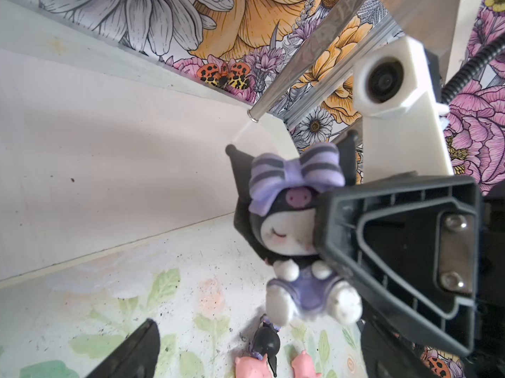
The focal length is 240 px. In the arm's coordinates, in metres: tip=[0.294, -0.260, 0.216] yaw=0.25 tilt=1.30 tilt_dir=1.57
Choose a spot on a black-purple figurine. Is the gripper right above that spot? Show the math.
Black-purple figurine: pixel (298, 234)
Spot straight below the gripper: (260, 336)
Offset right in the picture ≈ -0.020 m, ignoring height (the point only appears right of the landing spot because of the viewpoint)
Offset up in the picture ≈ 0.016 m
Picture right, in the arm's axes = (cos(yaw), sin(yaw)) = (cos(0.25), sin(0.25)) = (0.969, 0.247)
Picture up, in the arm's axes = (-sin(yaw), cos(yaw)) = (-0.247, 0.969)
Move = offset right * picture right + offset up * picture up = -0.020 * (0.969, 0.247) + 0.016 * (-0.247, 0.969) = (-0.023, 0.011) m
New position = tip + move = (0.294, -0.260) + (-0.023, 0.011) = (0.271, -0.249) m
Length of the move = sqrt((-0.023)^2 + 0.011^2) = 0.025 m
Lined up (within 0.02 m)? 0.025 >= 0.02, so no
